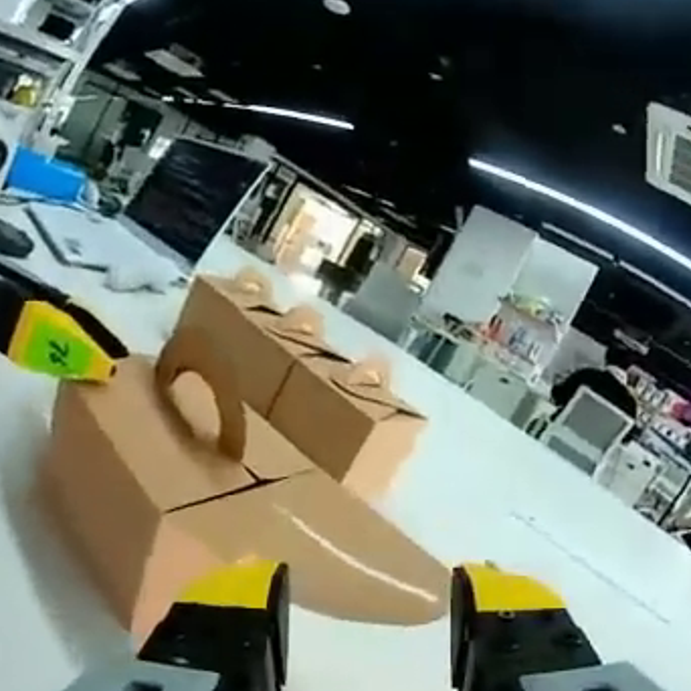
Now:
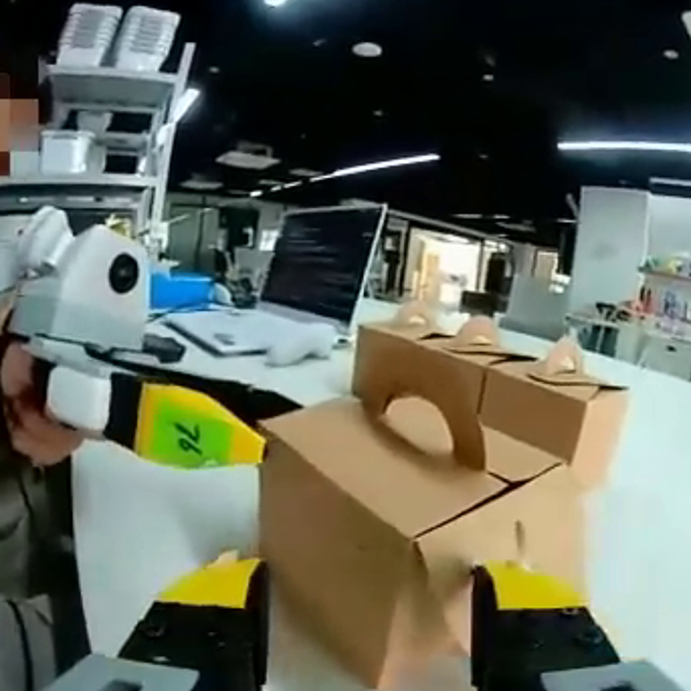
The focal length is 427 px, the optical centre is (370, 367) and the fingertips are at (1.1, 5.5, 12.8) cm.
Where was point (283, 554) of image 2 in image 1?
[64, 476]
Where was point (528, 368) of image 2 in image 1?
[333, 371]
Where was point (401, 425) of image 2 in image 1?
[181, 400]
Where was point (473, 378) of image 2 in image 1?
[280, 365]
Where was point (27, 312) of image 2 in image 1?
out of view
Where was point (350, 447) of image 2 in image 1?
[130, 407]
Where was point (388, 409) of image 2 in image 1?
[176, 380]
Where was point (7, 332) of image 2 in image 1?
out of view
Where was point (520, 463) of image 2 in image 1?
[276, 463]
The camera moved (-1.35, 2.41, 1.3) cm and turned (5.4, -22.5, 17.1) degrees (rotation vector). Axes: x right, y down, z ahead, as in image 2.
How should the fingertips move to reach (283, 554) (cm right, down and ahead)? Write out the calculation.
In image 1: (64, 476)
Lens distortion: too large to triangulate
Estimated depth ~ 16.9 cm
Right of the camera ~ -3.7 cm
Down from the camera ~ 8.1 cm
Offset = (right, down, depth) - fingertips = (-3.7, 8.1, 16.9) - (1.1, 5.5, 12.8) = (-4.8, 2.6, 4.1) cm
Between the fingers? no
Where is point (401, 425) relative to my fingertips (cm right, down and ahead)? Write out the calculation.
In image 1: (181, 400)
Lens distortion: too large to triangulate
Estimated depth ~ 17.8 cm
Right of the camera = (x - centre x) * depth / focal length = (401 - 370) * 17.8 / 427 = 1.3 cm
Down from the camera = (y - centre y) * depth / focal length = (425 - 367) * 17.8 / 427 = 2.4 cm
Offset = (right, down, depth) - fingertips = (1.3, 2.4, 17.8) - (1.1, 5.5, 12.8) = (0.2, -3.1, 5.0) cm
Between the fingers? no
